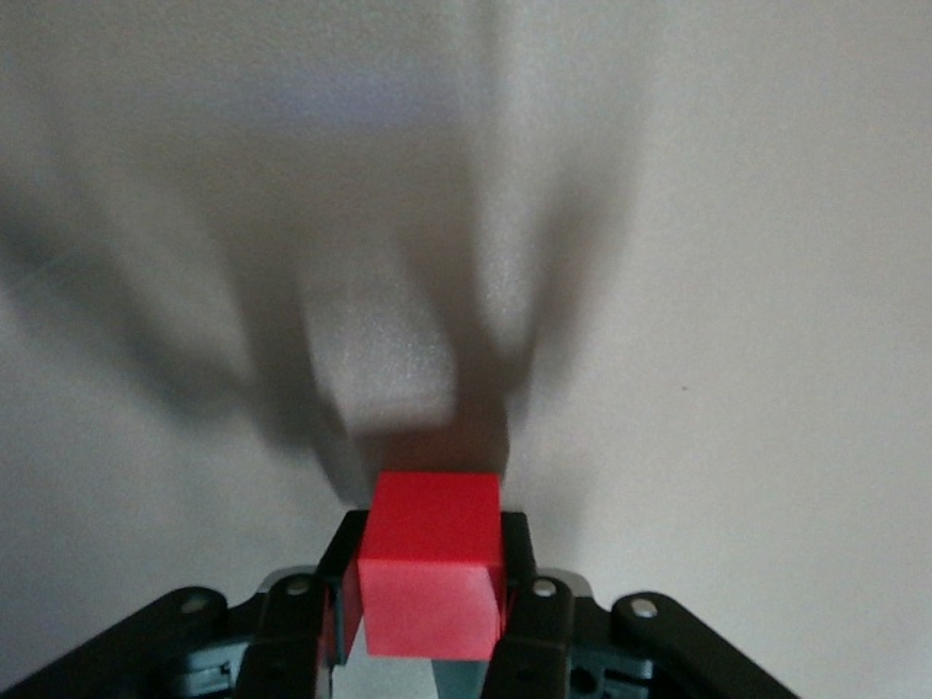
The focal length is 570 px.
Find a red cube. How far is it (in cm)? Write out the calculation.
Location: (433, 559)
Edges: (431, 472), (431, 657)
Size in pixels = 657 - 472 = 185 px
True size ≈ 4.6 cm
Depth = focal length * true size / size in pixels = 570 * 4.6 / 185 = 14.2 cm
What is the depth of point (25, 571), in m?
0.17
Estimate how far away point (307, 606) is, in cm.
11.1
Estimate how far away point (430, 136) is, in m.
0.12
